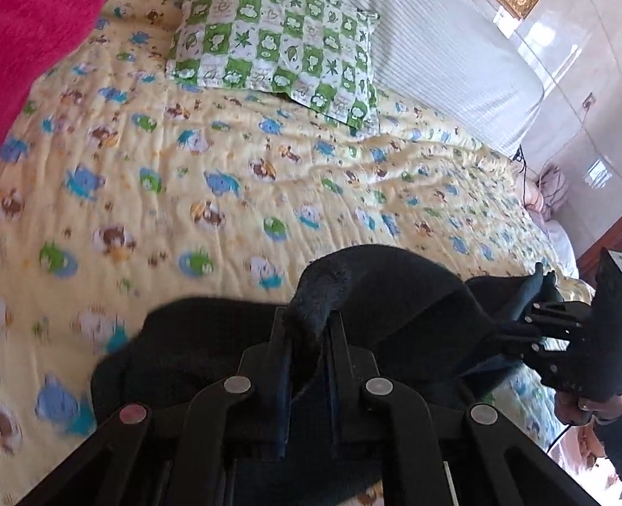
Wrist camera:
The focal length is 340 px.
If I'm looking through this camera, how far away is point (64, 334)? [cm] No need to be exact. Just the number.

15

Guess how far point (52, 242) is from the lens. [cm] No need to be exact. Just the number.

18

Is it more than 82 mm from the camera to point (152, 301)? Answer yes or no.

Yes.

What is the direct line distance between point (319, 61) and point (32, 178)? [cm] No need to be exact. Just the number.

40

